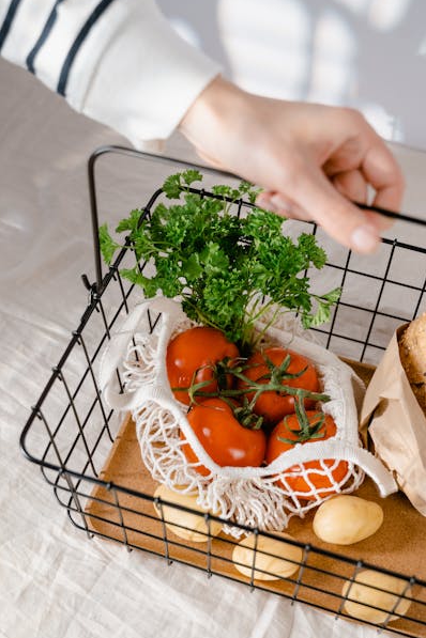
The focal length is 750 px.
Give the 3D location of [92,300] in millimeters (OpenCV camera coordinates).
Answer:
(-99, -15, 613)

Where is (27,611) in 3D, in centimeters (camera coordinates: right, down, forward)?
(-15, 24, 62)

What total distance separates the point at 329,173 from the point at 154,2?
162 millimetres

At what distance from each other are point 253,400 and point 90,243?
38 centimetres

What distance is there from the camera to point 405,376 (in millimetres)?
598

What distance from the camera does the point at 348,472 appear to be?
615mm

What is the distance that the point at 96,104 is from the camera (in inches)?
18.4

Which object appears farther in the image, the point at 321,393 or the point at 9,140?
the point at 9,140

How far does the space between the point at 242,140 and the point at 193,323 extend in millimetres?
269

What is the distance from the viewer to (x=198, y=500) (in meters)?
0.60

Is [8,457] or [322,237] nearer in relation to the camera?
[8,457]

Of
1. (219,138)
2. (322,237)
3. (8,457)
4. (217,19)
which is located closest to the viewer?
(219,138)

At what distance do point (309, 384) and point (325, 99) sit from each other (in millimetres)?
597

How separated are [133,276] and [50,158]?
1.54 ft

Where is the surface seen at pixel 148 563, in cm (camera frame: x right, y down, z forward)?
(-6, 21, 64)

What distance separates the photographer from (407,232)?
3.09 feet

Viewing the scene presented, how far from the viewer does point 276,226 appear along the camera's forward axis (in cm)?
61

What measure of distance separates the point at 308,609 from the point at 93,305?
307 mm

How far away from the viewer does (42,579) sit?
64cm

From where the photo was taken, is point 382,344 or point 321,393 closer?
point 321,393

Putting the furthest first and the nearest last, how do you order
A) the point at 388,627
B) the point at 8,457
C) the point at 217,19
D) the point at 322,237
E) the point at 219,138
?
the point at 217,19
the point at 322,237
the point at 8,457
the point at 388,627
the point at 219,138

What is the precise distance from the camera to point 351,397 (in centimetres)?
64

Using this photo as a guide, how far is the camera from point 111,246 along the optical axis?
62cm
